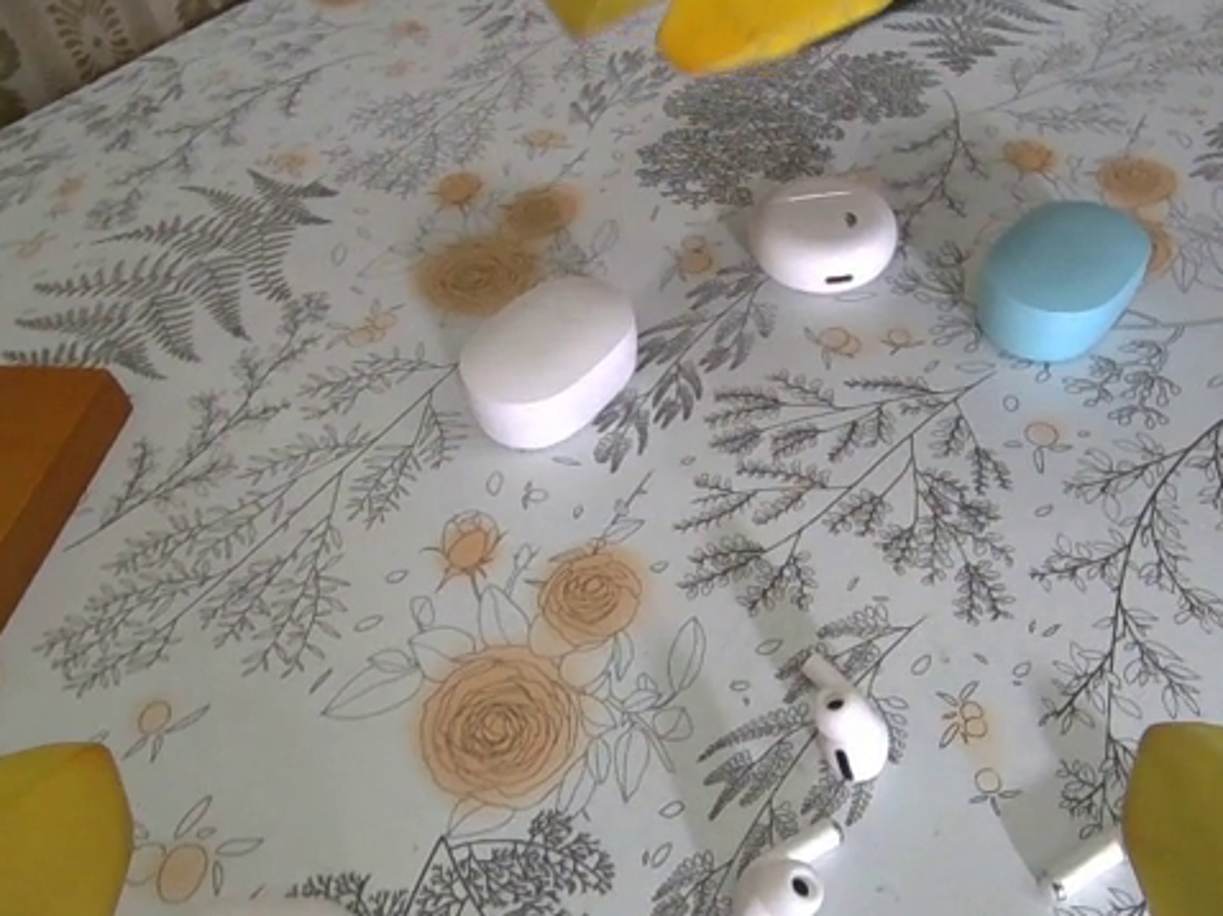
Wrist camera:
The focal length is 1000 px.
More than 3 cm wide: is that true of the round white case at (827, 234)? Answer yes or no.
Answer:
yes
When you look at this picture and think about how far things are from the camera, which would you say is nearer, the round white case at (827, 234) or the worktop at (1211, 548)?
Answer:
worktop
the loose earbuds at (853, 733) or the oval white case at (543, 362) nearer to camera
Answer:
loose earbuds
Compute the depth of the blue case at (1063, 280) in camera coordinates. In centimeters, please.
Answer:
29.3
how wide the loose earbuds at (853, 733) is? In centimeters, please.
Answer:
1.4
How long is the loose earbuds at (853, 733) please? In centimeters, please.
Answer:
3.2
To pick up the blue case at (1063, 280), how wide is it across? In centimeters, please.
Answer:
5.7
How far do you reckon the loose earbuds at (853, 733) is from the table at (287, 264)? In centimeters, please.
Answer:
26.7
